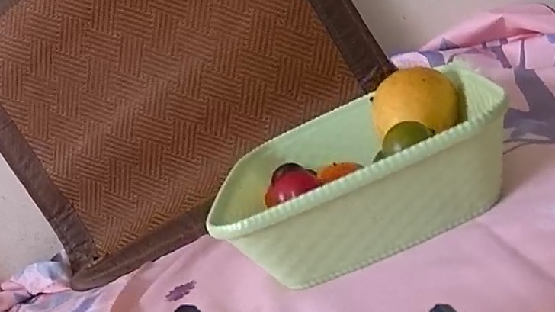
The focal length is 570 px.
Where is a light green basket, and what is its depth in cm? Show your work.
Position in the image: (356, 220)
Opposite edges: (229, 240), (502, 121)
Size in pixels = √((502 - 229)² + (240 - 121)²) = 298 px
Real size ≈ 14.9 cm
Depth = focal length · real size / size in pixels = 570 · 14.9 / 298 = 28.5 cm
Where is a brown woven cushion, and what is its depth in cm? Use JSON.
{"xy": [182, 24], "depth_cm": 52.7}
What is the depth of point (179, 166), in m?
0.563
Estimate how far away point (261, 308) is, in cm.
30.5
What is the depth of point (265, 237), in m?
0.284
